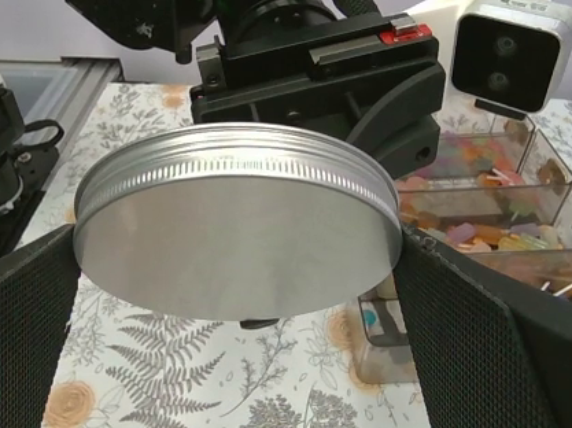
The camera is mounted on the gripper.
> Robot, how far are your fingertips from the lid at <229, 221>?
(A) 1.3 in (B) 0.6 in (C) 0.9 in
A
